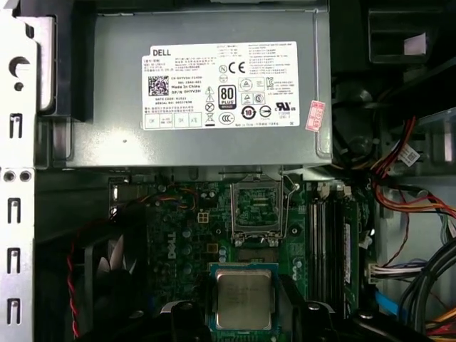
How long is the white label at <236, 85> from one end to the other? 8 cm
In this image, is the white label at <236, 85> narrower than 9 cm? Yep
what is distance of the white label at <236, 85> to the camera 14 cm
